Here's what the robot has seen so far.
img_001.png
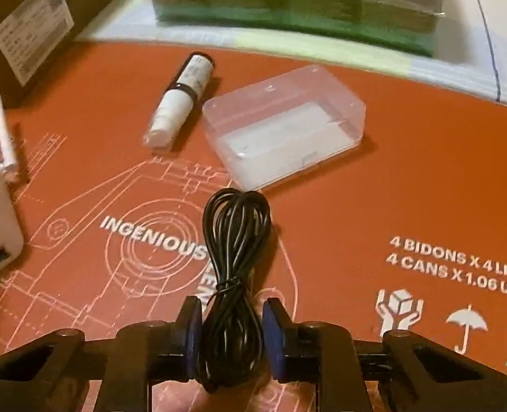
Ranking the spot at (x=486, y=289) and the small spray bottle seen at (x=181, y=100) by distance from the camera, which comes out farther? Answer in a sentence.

Of the spot at (x=486, y=289) and the small spray bottle seen at (x=181, y=100), the more remote from the camera is the small spray bottle seen at (x=181, y=100).

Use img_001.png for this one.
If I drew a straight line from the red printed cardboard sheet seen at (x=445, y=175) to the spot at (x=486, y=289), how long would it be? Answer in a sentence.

The real-world distance between the red printed cardboard sheet seen at (x=445, y=175) and the spot at (x=486, y=289) is approximately 77 mm.

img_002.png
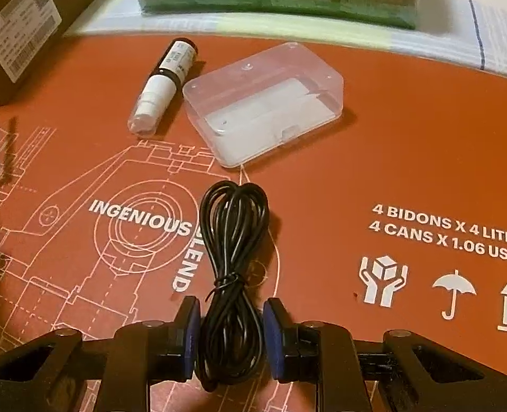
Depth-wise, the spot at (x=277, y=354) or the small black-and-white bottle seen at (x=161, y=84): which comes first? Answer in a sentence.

In the depth comparison of the spot at (x=277, y=354) and the small black-and-white bottle seen at (x=161, y=84), the closer one is the spot at (x=277, y=354).

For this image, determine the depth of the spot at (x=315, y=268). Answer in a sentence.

The spot at (x=315, y=268) is at a depth of 186 mm.

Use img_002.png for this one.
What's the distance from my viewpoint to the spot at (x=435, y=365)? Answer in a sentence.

Along the camera's viewing axis, the spot at (x=435, y=365) is 78 mm out.

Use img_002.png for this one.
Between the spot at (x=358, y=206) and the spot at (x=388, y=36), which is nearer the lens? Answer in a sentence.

Comparing how far the spot at (x=388, y=36) and the spot at (x=358, y=206) are from the camera, the nearer is the spot at (x=358, y=206).

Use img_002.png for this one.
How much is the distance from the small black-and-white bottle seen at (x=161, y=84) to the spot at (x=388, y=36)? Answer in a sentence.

In the real scene, the small black-and-white bottle seen at (x=161, y=84) and the spot at (x=388, y=36) are separated by 184 mm, point to point.

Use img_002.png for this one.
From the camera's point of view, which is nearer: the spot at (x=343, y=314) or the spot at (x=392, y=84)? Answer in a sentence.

When the spot at (x=343, y=314) and the spot at (x=392, y=84) are compared by distance to the camera, the closer is the spot at (x=343, y=314).

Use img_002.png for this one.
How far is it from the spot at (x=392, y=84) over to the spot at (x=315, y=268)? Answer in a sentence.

Taking depth into account, the spot at (x=392, y=84) and the spot at (x=315, y=268) are 151 mm apart.

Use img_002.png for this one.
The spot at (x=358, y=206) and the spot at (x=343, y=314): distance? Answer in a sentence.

distance from the spot at (x=358, y=206) to the spot at (x=343, y=314) is roughly 60 mm

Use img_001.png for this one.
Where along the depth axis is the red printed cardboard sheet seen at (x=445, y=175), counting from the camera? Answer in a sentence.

From where the picture was taken, the red printed cardboard sheet seen at (x=445, y=175) is about 222 mm away.

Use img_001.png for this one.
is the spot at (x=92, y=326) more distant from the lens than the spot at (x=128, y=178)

No

